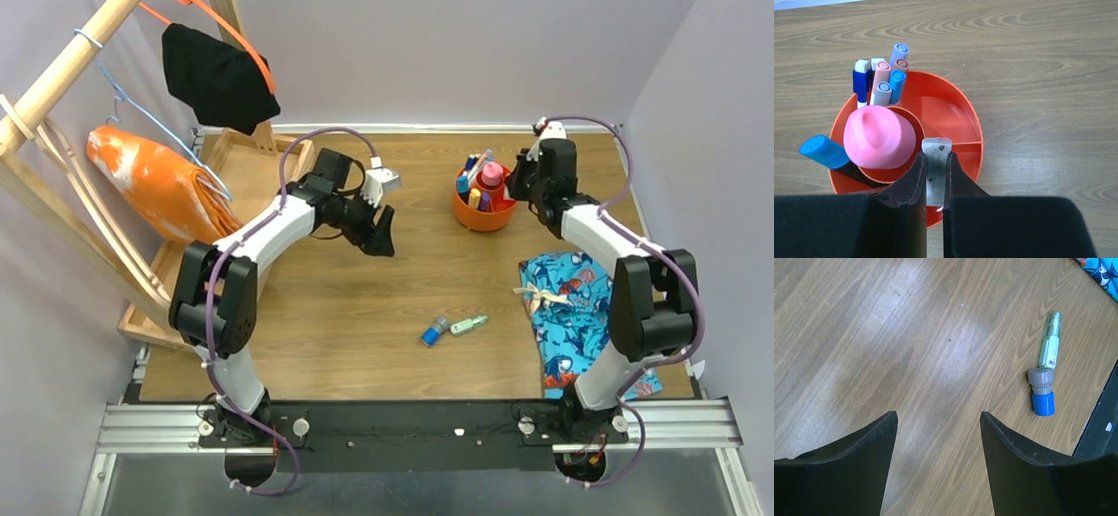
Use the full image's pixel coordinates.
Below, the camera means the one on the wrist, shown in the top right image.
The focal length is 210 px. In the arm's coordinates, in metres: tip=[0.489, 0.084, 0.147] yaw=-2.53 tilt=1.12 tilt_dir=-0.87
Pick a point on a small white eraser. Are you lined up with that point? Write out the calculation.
Small white eraser: pixel (936, 147)
Going straight down, the gripper lands at: (938, 157)
Gap right in the picture ≈ 0.001 m
Gap up in the picture ≈ 0.005 m
Picture right, in the arm's axes = (cos(yaw), sin(yaw)) = (cos(-2.53), sin(-2.53)) = (-0.819, -0.574)
Picture up, in the arm's axes = (-sin(yaw), cos(yaw)) = (0.574, -0.819)
Move = gap right × picture right + gap up × picture up = 0.001 × (-0.819, -0.574) + 0.005 × (0.574, -0.819) = (0.002, -0.005) m
Target = tip + move = (0.489, 0.084) + (0.002, -0.005) = (0.491, 0.079) m
Distance to move = √(0.002² + (-0.005)²) = 0.005 m
Lined up (within 0.02 m)? 0.005 < 0.02, so yes
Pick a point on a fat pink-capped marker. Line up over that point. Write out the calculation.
Fat pink-capped marker: pixel (879, 137)
Going straight down, the gripper lands at: (938, 157)
Gap right in the picture ≈ -0.032 m
Gap up in the picture ≈ 0.012 m
Picture right, in the arm's axes = (cos(yaw), sin(yaw)) = (cos(-2.53), sin(-2.53)) = (-0.819, -0.574)
Picture up, in the arm's axes = (-sin(yaw), cos(yaw)) = (0.574, -0.819)
Move = gap right × picture right + gap up × picture up = -0.032 × (-0.819, -0.574) + 0.012 × (0.574, -0.819) = (0.033, 0.009) m
Target = tip + move = (0.489, 0.084) + (0.033, 0.009) = (0.522, 0.093) m
Distance to move = √(0.033² + 0.009²) = 0.034 m
Already lined up (within 0.02 m)? 0.034 ≥ 0.02, so no
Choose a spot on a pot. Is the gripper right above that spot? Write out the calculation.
Pot: pixel (948, 116)
Going straight down, the gripper lands at: (938, 157)
Gap right in the picture ≈ -0.009 m (measured in the arm's xy plane; from this camera angle, the point appears right of the landing spot)
Gap up in the picture ≈ 0.062 m
Picture right, in the arm's axes = (cos(yaw), sin(yaw)) = (cos(-2.53), sin(-2.53)) = (-0.819, -0.574)
Picture up, in the arm's axes = (-sin(yaw), cos(yaw)) = (0.574, -0.819)
Move = gap right × picture right + gap up × picture up = -0.009 × (-0.819, -0.574) + 0.062 × (0.574, -0.819) = (0.043, -0.046) m
Target = tip + move = (0.489, 0.084) + (0.043, -0.046) = (0.532, 0.038) m
Distance to move = √(0.043² + (-0.046)²) = 0.063 m
Lined up (within 0.02 m)? 0.063 ≥ 0.02, so no
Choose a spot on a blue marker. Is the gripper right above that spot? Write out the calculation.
Blue marker: pixel (825, 152)
Going straight down, the gripper lands at: (938, 157)
Gap right in the picture ≈ -0.098 m
Gap up in the picture ≈ 0.009 m
Picture right, in the arm's axes = (cos(yaw), sin(yaw)) = (cos(-2.53), sin(-2.53)) = (-0.819, -0.574)
Picture up, in the arm's axes = (-sin(yaw), cos(yaw)) = (0.574, -0.819)
Move = gap right × picture right + gap up × picture up = -0.098 × (-0.819, -0.574) + 0.009 × (0.574, -0.819) = (0.085, 0.049) m
Target = tip + move = (0.489, 0.084) + (0.085, 0.049) = (0.574, 0.133) m
Distance to move = √(0.085² + 0.049²) = 0.098 m
Lined up (within 0.02 m)? 0.098 ≥ 0.02, so no
